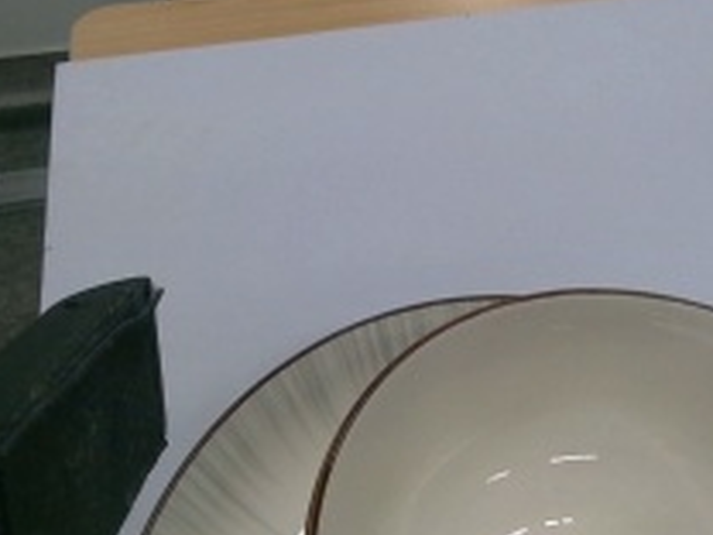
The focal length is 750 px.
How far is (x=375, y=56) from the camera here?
35.5 centimetres

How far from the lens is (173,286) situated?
254mm

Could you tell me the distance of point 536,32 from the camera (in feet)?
1.212

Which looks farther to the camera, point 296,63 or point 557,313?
point 296,63

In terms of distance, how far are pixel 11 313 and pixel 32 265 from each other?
9.4 cm

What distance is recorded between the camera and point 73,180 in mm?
293

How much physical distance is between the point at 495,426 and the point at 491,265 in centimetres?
7.6

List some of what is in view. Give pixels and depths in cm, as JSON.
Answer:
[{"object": "cream bowl", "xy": [581, 512], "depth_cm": 19.0}]

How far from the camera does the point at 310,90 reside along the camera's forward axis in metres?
0.335

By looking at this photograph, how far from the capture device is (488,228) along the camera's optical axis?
10.73 inches

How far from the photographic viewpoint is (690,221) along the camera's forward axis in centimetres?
27.5

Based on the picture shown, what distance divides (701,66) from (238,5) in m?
0.250

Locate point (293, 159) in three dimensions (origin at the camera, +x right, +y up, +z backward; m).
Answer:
(-0.025, 0.043, -0.301)

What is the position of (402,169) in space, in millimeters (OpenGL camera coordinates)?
(19, 39, -296)

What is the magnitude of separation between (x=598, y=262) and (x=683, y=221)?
0.043 metres

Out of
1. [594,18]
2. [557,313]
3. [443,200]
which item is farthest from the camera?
[594,18]

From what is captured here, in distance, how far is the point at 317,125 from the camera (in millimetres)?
318

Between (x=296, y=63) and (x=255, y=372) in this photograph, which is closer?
(x=255, y=372)
